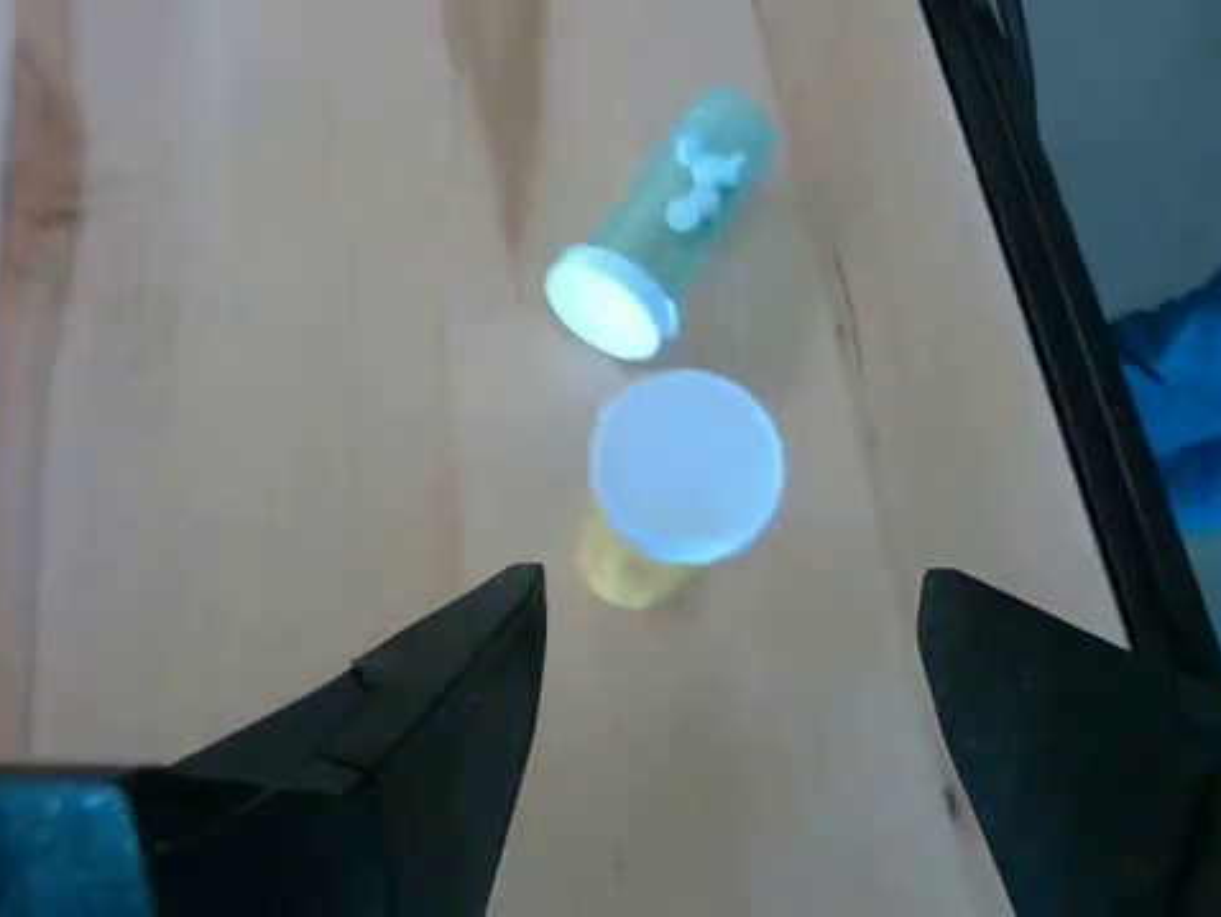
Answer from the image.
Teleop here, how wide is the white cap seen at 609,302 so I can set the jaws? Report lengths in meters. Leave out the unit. 0.028
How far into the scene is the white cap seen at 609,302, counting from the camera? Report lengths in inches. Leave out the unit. 6.7
